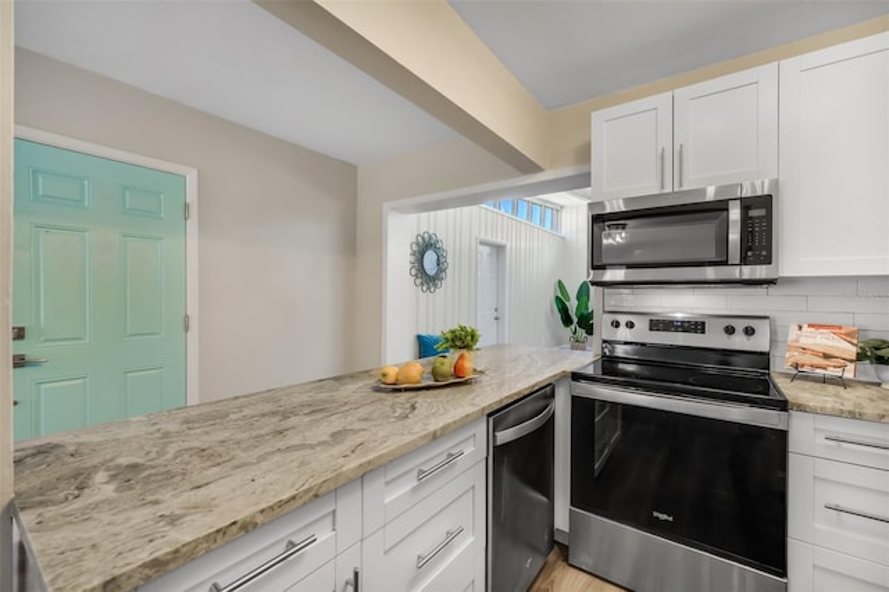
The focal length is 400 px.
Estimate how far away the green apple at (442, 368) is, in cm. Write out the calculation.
Endpoints: (442, 355), (442, 381)
Physical span ≈ 10.7 cm
Span in the image = 381 - 355 = 26 px
Distance = focal length · physical span / span in the image = 400 · 10.7 / 26 = 164.6 cm
